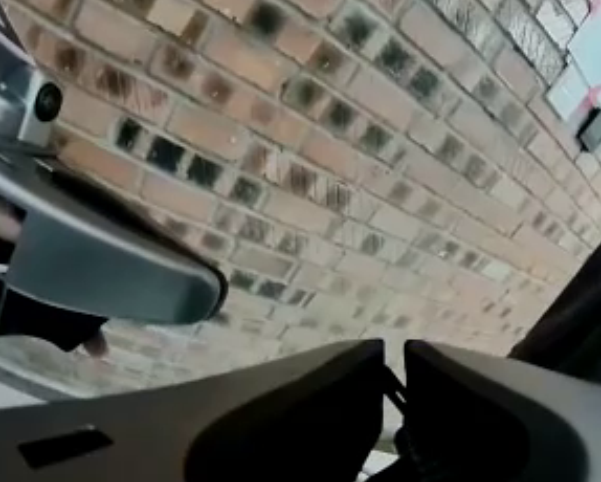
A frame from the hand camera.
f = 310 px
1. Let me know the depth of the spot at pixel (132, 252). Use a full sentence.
The distance between the camera and the spot at pixel (132, 252) comes out to 110 millimeters.
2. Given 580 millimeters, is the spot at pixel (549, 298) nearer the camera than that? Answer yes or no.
No
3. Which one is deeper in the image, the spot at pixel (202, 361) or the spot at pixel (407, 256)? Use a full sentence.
In this photo, of the spot at pixel (407, 256) and the spot at pixel (202, 361), the more distant one is the spot at pixel (202, 361).
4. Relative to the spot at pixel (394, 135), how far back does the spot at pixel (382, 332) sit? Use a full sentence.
Along the optical axis, the spot at pixel (382, 332) is offset behind the spot at pixel (394, 135) by 326 millimeters.
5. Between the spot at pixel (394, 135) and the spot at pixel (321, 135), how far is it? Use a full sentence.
The distance separating the spot at pixel (321, 135) and the spot at pixel (394, 135) is roughly 118 millimeters.
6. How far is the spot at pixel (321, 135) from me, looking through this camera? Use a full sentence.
The range from the camera to the spot at pixel (321, 135) is 461 millimeters.
